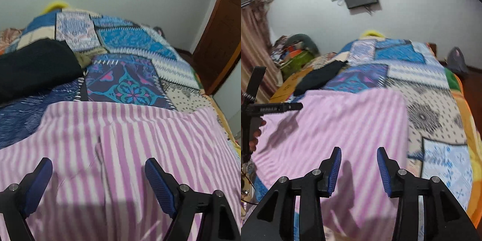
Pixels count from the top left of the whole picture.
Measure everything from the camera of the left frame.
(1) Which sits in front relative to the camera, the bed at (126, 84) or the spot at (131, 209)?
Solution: the spot at (131, 209)
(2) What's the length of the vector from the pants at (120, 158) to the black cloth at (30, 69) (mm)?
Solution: 264 mm
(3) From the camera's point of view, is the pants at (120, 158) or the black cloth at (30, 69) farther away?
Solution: the black cloth
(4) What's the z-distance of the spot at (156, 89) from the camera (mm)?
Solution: 301 mm
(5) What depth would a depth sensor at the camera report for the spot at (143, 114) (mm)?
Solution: 200 mm
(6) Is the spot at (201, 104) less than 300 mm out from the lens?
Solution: no
